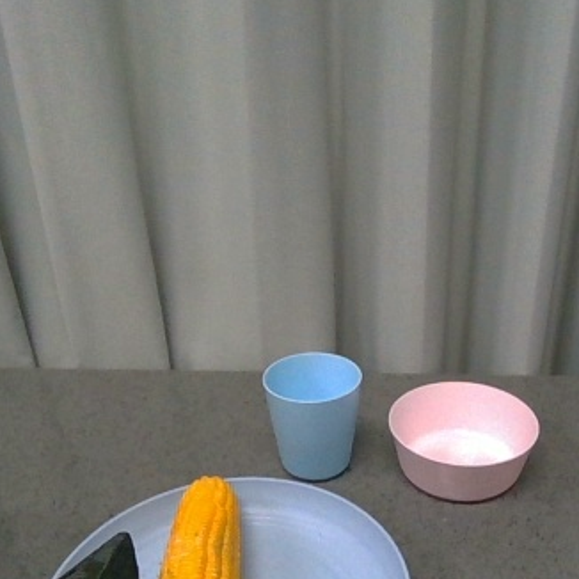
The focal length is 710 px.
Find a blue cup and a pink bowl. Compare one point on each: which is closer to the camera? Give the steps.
Blue cup: at (315, 411), depth ~ 52.8 cm
Pink bowl: at (462, 439), depth ~ 61.1 cm
Comparison: 52.8 < 61.1
Closer: blue cup
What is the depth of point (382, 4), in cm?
57.1
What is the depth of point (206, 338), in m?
0.724
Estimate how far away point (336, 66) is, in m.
0.608
